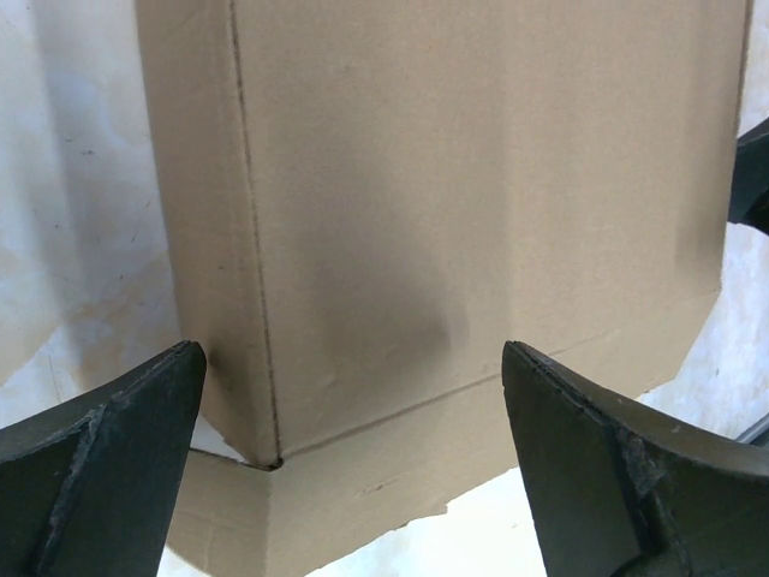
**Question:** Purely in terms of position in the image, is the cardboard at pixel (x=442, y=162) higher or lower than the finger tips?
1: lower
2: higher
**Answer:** 2

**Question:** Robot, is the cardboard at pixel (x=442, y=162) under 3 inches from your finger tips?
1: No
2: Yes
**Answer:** 2

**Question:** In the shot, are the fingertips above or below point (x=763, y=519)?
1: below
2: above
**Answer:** 2

